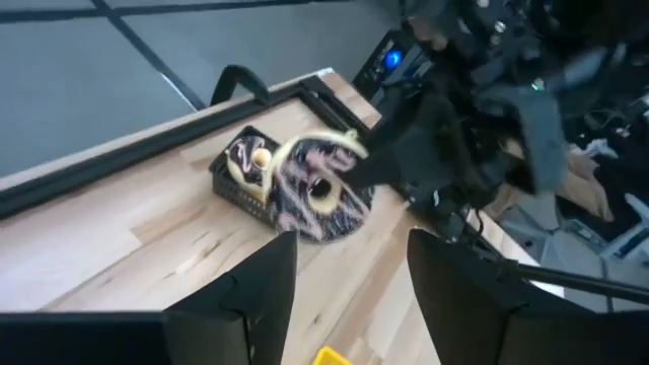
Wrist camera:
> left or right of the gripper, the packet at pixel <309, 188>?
Left
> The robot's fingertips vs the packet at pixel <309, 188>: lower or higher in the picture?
Lower
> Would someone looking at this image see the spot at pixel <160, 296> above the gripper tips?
No
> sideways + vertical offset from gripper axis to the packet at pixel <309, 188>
2.2 cm left and 2.3 cm down
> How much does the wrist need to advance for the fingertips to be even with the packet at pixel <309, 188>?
11.5 cm
